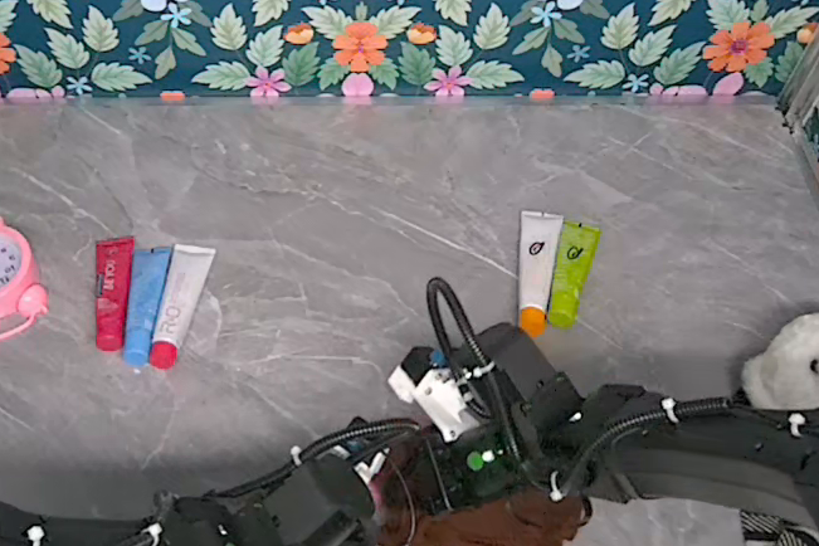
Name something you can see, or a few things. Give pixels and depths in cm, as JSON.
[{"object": "blue toothpaste tube", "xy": [149, 268], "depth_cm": 104.9}, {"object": "white toothpaste tube red cap", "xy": [191, 264], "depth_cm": 105.4}, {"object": "magenta toothpaste tube", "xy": [116, 258], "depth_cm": 105.4}, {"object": "green toothpaste tube", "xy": [580, 242], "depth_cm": 106.9}]
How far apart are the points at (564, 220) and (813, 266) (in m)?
0.29
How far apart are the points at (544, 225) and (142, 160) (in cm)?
50.0
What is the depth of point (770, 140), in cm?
118.7
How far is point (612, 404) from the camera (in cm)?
67.9
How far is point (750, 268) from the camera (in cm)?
106.2
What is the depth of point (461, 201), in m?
1.12
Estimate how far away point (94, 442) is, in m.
0.93
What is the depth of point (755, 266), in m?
1.06
